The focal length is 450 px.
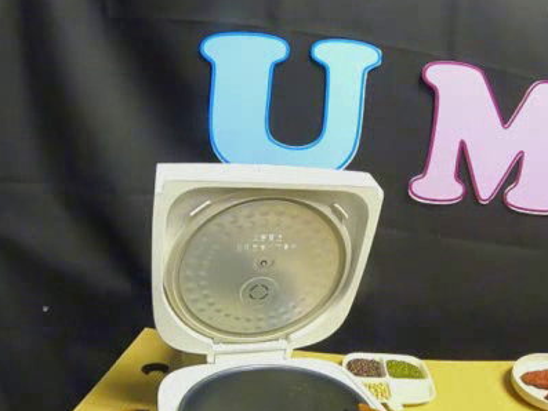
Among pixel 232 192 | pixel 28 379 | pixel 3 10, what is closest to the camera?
pixel 232 192

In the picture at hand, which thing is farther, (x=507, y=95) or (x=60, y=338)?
(x=60, y=338)

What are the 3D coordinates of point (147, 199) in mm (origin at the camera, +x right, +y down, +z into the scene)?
(-241, -14, 816)

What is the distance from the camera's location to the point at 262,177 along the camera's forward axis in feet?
1.393

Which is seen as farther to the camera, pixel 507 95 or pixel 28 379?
pixel 28 379

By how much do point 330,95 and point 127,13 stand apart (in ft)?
1.393

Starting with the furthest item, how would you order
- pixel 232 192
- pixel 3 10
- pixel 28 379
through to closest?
pixel 28 379 > pixel 3 10 > pixel 232 192

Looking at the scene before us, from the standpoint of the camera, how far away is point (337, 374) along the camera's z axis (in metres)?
0.498

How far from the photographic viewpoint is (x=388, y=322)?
0.856 meters

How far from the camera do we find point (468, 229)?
0.807m

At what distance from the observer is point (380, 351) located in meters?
0.871

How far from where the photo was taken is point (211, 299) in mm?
476

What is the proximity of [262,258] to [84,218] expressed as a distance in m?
0.513

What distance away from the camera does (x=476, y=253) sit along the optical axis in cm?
81.0

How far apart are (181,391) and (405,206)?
1.842 feet

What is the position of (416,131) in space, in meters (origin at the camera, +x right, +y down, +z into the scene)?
(0.267, -0.157, 0.786)

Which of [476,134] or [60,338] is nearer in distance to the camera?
[476,134]

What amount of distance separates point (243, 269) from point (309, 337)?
14.7 cm

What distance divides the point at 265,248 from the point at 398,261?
0.453m

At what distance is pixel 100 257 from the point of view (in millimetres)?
851

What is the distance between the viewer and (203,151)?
801 millimetres

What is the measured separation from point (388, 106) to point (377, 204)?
391 mm

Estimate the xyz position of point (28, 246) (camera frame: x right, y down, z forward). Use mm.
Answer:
(-515, 96, 822)
